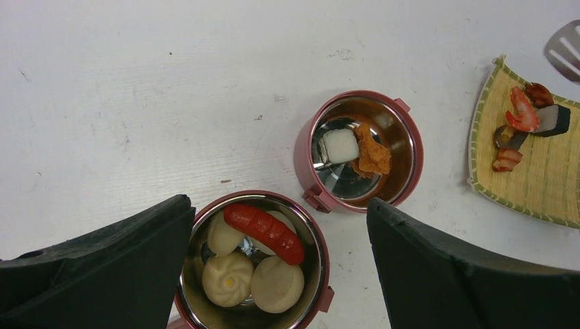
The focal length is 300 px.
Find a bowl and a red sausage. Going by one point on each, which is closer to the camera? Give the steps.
Bowl: pixel (361, 104), depth ≈ 36.8 cm
Red sausage: pixel (246, 218), depth ≈ 28.3 cm
Compare the depths: 28.3 < 36.8
Closer to the camera: red sausage
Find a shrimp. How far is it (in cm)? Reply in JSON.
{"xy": [524, 121], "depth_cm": 44.6}
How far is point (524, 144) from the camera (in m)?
0.464
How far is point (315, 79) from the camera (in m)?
0.411
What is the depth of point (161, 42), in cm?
37.3
